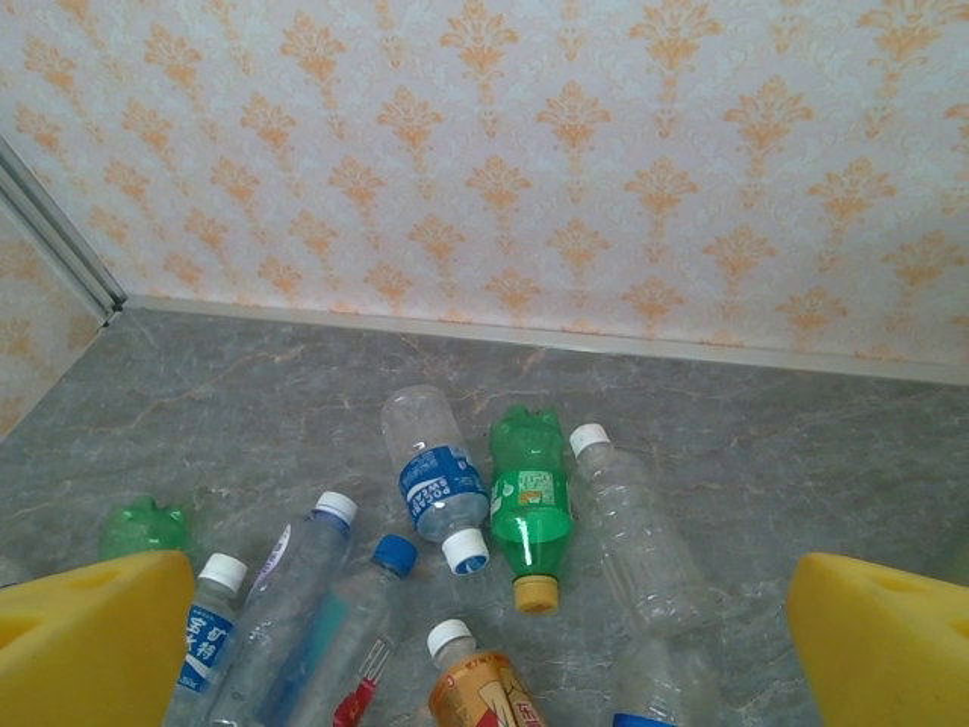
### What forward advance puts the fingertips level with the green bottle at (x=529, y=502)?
27.2 centimeters

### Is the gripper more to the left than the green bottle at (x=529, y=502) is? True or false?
True

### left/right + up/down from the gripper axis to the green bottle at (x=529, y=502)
2.7 centimeters to the right, 20.9 centimeters down

